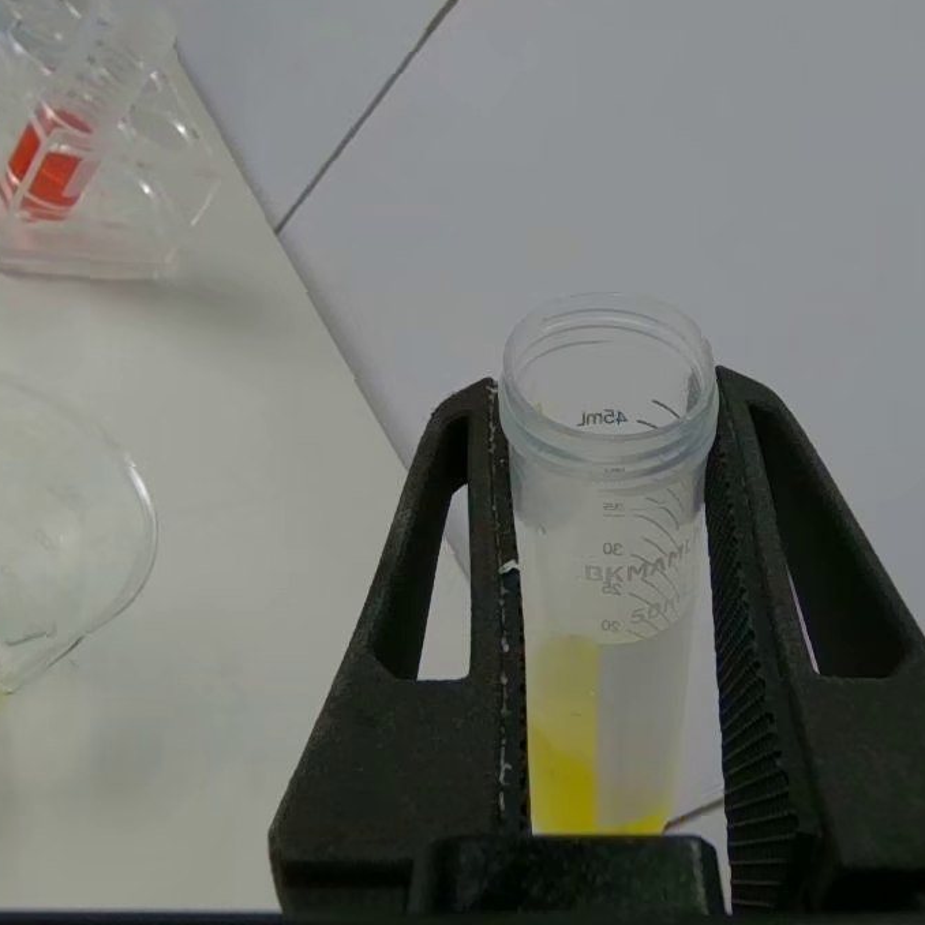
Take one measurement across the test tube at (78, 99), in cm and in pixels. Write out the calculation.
Physical size ≈ 2.9 cm
Edge pixels: (50, 82), (117, 123)
Size in pixels = √((117 − 50)² + (123 − 82)²) = 79 px
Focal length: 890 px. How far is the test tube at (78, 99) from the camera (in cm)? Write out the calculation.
Distance from the camera = focal length × physical size / size in pixels = 890 × 2.9 / 79 = 32.7 cm
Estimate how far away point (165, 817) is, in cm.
29.5
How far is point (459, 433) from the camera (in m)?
0.126
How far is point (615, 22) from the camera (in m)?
0.399
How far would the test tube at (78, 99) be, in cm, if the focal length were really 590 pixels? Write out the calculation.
Distance from the camera = focal length × physical size / size in pixels = 590 × 2.9 / 79 = 21.7 cm
